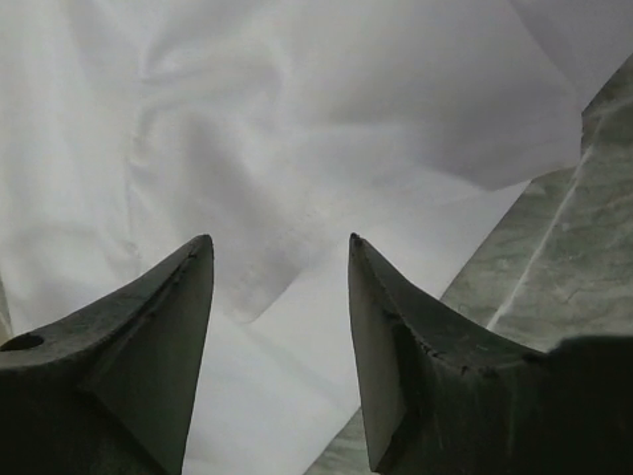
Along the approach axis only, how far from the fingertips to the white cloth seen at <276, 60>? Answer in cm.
6
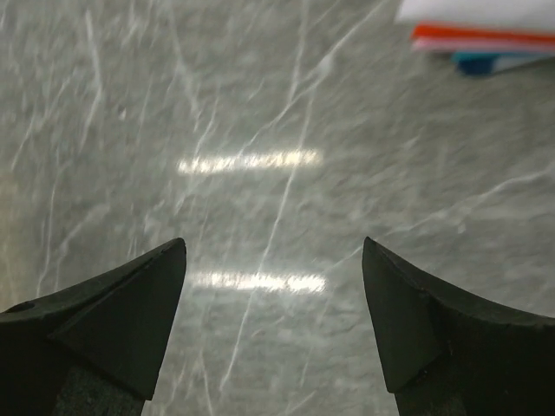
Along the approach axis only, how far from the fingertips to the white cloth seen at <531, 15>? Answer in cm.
17
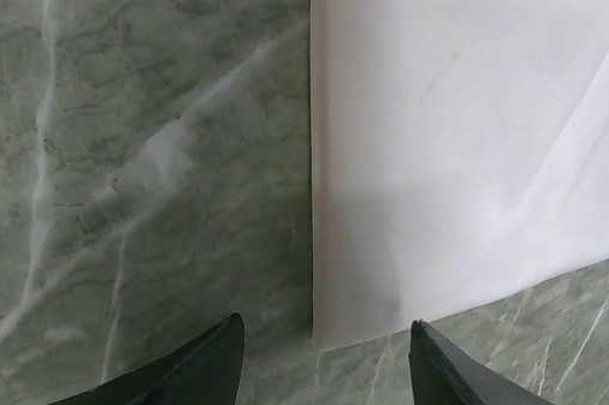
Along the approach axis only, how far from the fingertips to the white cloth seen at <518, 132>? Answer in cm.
7
